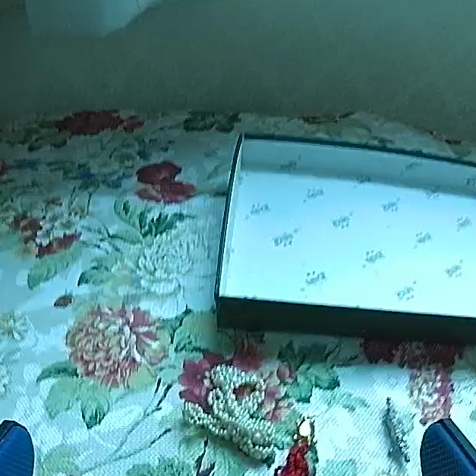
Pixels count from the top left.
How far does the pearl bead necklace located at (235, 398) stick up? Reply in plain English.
In this pose, the height of the pearl bead necklace located at (235, 398) is 16 mm.

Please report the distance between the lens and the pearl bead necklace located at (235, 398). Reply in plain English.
The pearl bead necklace located at (235, 398) lies at roughly 293 mm from the camera.

